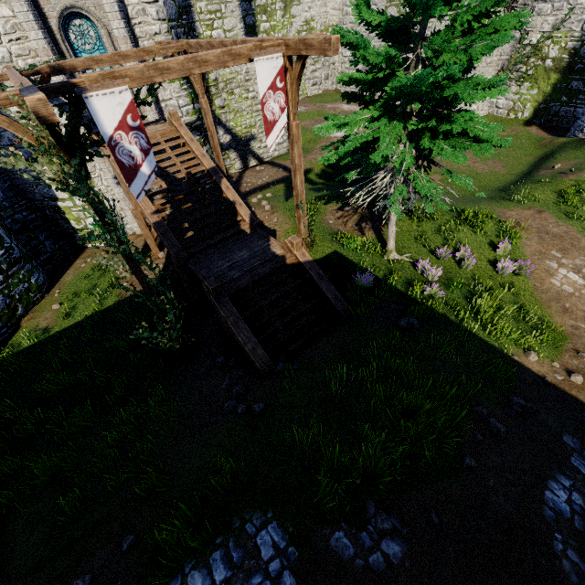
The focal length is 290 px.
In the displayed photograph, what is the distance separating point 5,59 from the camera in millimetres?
10773

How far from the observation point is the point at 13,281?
12.1 metres

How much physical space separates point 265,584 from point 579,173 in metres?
20.2

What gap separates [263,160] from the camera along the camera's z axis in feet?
71.3

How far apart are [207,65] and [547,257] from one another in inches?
506

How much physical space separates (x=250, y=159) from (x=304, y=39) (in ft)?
49.9

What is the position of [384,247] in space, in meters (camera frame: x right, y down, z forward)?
(3.91, -1.92, 12.44)

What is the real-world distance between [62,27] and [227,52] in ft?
32.9

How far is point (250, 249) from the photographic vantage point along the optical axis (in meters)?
10.3

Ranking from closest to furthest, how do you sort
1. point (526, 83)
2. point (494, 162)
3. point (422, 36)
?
point (422, 36), point (494, 162), point (526, 83)

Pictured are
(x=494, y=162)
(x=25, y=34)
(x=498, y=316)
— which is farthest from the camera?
(x=494, y=162)

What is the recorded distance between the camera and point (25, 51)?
11.0m

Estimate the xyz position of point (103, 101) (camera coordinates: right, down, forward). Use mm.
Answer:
(-3532, -3566, 5473)

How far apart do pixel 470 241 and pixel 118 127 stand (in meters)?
12.4

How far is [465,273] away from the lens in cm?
1092

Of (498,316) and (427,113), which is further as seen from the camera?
(498,316)

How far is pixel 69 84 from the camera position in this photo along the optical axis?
5.36 meters

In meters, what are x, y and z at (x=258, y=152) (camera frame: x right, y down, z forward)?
(-2.48, -10.14, 21.14)

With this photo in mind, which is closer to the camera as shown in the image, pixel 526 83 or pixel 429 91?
pixel 429 91

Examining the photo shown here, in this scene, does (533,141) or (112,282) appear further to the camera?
(533,141)

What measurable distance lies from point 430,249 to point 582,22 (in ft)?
62.9

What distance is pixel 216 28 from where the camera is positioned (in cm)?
1703

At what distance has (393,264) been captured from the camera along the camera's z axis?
1143 centimetres
